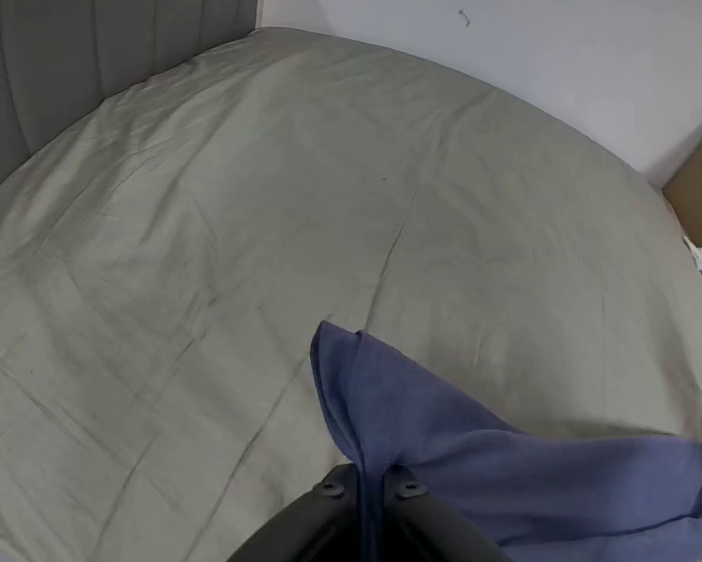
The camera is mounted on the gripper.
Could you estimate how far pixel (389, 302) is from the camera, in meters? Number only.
0.262
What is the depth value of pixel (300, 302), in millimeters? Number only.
246
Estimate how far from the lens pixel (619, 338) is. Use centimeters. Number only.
30.2
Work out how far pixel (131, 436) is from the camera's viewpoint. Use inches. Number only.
6.4
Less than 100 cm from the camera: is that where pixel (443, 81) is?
yes
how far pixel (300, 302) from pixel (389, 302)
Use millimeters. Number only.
70
